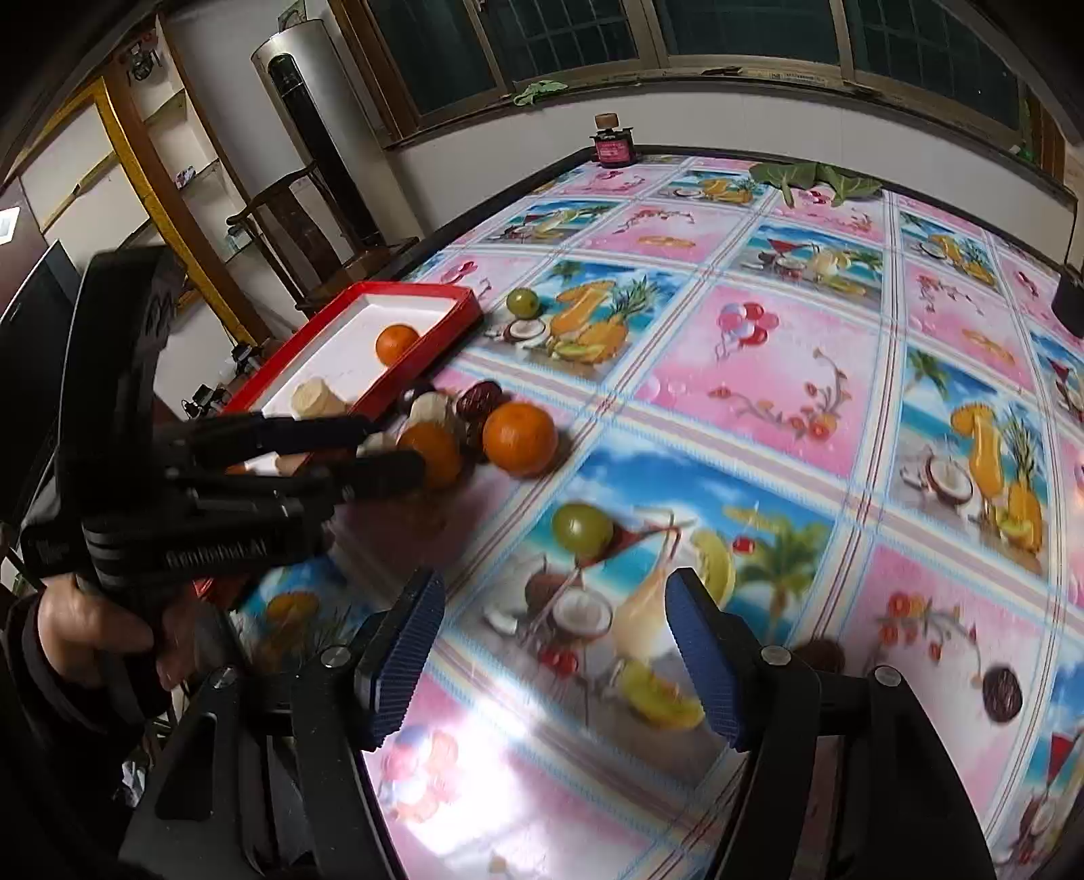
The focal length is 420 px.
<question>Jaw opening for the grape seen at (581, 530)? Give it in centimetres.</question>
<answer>Probably around 2.7 centimetres.</answer>
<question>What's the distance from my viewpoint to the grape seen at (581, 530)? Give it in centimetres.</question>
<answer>It's about 16.8 centimetres away.</answer>
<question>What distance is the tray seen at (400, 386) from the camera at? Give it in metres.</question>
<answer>Approximately 0.271 metres.</answer>
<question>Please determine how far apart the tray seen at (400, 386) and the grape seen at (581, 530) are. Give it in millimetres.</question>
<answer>I get 176 millimetres.</answer>
